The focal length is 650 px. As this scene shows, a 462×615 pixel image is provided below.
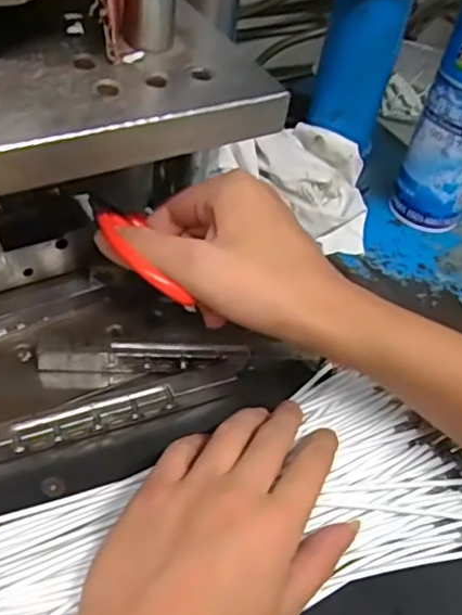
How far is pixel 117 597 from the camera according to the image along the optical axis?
0.261 meters

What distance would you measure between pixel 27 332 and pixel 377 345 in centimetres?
23.5

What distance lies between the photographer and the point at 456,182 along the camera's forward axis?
0.539 m

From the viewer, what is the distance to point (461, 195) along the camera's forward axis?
1.813 ft

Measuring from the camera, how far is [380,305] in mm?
340

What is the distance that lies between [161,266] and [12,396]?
145 millimetres

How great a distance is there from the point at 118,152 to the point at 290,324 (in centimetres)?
11.4

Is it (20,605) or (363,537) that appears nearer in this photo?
(20,605)

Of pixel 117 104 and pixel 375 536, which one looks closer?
pixel 117 104

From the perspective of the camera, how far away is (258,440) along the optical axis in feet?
1.104

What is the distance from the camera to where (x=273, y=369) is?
0.439 m

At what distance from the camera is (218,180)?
0.360m

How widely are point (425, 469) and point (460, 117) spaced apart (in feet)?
0.899

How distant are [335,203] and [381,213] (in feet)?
0.218

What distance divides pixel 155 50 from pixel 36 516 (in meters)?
0.249

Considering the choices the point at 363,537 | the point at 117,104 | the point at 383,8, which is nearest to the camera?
the point at 117,104

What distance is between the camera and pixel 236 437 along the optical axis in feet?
1.100

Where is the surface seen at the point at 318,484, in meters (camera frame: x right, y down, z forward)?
(0.045, 0.090, 0.325)

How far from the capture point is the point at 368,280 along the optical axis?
1.685 ft

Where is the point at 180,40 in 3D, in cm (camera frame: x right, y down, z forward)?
(-2.6, -13.9, 36.0)

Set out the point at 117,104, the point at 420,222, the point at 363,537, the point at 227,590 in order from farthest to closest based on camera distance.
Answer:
the point at 420,222 → the point at 363,537 → the point at 117,104 → the point at 227,590

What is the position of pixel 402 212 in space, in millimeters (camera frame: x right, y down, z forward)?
(152, -83, 579)

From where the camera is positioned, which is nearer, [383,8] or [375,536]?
[375,536]
